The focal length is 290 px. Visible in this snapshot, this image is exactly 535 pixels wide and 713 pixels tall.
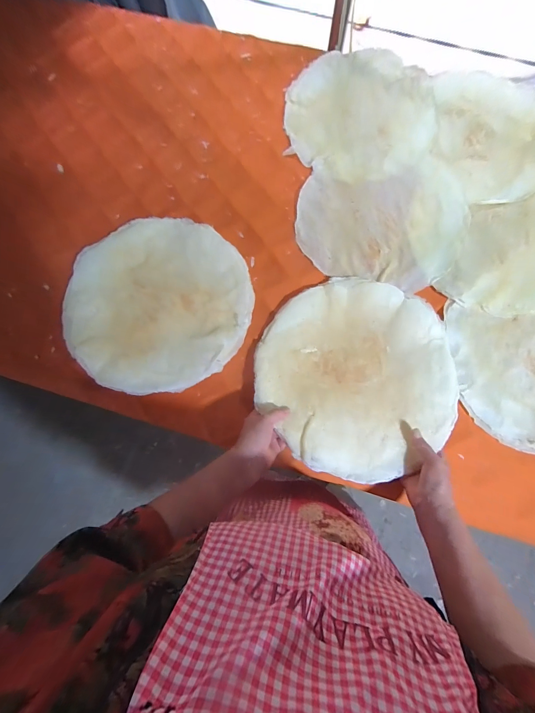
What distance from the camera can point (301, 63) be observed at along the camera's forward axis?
0.745 m

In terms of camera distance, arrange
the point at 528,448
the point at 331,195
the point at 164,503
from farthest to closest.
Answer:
the point at 331,195, the point at 528,448, the point at 164,503

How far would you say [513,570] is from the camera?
1181mm

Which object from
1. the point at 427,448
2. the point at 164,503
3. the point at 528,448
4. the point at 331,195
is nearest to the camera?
the point at 164,503

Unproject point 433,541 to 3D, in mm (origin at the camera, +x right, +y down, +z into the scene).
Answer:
(241, 268, 415)

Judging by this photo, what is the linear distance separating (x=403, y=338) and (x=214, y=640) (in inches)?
20.58

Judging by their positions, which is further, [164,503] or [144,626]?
[164,503]

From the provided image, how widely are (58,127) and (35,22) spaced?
317 millimetres

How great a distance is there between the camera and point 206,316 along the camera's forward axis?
1.901 feet

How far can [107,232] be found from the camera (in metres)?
0.646

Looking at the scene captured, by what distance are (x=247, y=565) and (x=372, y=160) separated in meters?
0.794

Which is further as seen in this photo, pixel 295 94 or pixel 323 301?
pixel 295 94

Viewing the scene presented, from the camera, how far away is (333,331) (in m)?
0.568

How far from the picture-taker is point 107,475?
1295 mm

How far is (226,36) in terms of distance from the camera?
762 mm

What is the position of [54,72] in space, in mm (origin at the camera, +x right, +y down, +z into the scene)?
(-530, -707, 711)

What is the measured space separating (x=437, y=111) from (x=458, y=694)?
3.199 ft

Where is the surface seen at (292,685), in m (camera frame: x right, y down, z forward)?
(0.016, 0.205, 0.179)

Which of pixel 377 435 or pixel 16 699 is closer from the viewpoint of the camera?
pixel 16 699

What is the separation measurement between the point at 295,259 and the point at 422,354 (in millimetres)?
323

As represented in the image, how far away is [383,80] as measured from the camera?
696 mm

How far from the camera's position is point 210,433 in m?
0.549

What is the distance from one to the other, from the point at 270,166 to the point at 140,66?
0.445 m
